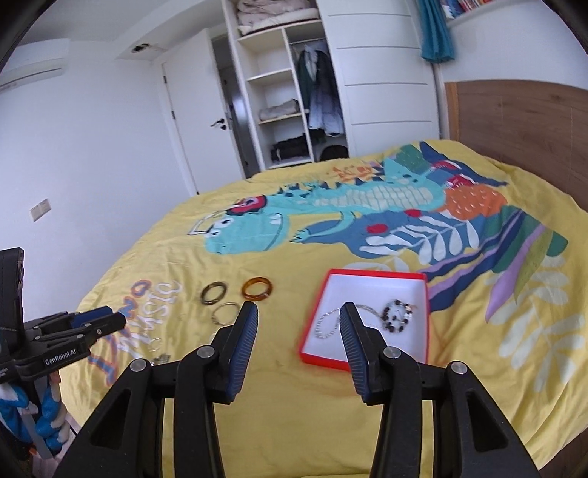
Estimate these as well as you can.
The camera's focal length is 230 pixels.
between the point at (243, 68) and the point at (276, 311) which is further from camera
the point at (243, 68)

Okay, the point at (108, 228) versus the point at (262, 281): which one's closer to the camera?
the point at (262, 281)

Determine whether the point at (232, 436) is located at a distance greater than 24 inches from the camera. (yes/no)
no

